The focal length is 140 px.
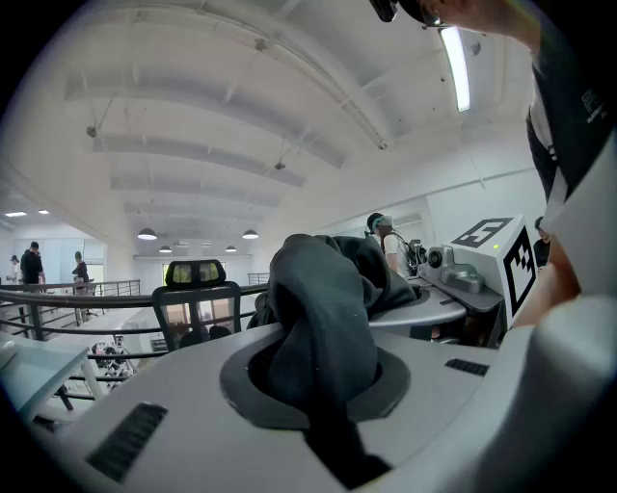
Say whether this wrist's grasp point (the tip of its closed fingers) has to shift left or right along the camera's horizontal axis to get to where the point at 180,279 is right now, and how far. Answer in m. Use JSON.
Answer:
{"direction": "left", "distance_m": 0.753}

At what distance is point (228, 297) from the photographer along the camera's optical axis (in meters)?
0.845

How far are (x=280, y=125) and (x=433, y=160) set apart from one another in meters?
2.888

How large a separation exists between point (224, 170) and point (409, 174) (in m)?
4.233

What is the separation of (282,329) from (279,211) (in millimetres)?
5343

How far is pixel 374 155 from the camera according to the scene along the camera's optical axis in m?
2.729

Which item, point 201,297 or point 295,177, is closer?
point 201,297

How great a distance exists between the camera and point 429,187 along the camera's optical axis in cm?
212.7

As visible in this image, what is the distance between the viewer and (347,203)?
3.360 m

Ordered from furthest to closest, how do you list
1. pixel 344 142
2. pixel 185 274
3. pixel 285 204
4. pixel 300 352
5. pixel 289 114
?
1. pixel 285 204
2. pixel 344 142
3. pixel 289 114
4. pixel 185 274
5. pixel 300 352

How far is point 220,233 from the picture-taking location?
18.089 ft

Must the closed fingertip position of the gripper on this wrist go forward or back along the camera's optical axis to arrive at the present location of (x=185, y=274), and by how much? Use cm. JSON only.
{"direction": "forward", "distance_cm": 60.1}

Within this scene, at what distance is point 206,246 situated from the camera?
5338 mm

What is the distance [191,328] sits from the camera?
70.2 centimetres

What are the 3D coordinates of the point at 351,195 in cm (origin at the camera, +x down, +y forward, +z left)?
(-120.3, 326.7, -100.7)

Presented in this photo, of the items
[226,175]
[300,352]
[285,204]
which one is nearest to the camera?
[300,352]

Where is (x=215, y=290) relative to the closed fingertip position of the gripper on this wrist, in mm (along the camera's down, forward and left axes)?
(225, 701, 600)

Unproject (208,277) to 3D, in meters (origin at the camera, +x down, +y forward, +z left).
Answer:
(0.196, 0.798, 0.627)

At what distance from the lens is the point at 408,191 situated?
241.5 cm

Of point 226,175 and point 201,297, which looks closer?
point 201,297

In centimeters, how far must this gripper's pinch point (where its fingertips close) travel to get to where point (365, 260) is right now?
5.8

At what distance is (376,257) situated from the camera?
11.5cm

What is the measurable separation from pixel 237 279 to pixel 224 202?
329.3cm

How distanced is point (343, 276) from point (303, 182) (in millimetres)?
4554

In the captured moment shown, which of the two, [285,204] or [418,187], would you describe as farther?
[285,204]

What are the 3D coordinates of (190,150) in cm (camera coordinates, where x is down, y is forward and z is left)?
(-208.8, 229.0, 256.8)

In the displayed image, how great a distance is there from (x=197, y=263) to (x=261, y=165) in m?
3.366
